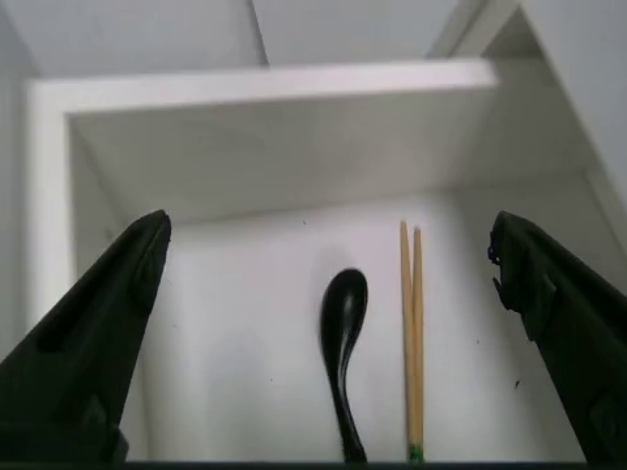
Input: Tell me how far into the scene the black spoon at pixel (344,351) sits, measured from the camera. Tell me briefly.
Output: The black spoon at pixel (344,351) sits about 0.28m away.
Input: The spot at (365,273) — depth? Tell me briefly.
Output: Close to 0.31m.
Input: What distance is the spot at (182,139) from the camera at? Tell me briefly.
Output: It's about 0.22m away.
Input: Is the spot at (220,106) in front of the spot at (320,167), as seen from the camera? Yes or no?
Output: yes
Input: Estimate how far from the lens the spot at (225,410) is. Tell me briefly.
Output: The spot at (225,410) sits about 0.27m away.
